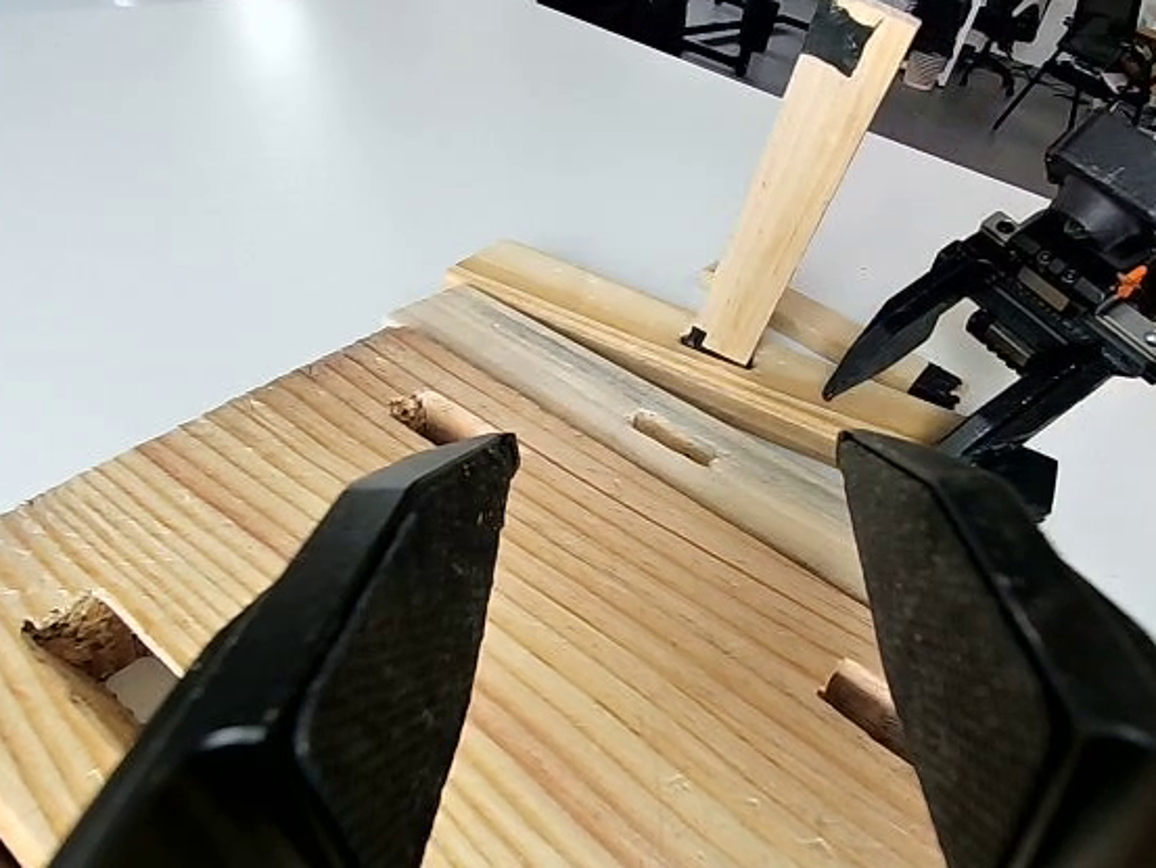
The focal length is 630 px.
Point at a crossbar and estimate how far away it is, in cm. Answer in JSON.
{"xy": [799, 180], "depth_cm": 20.5}
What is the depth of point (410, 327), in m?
0.22
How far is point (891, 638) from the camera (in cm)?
8.0
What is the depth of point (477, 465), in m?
0.09
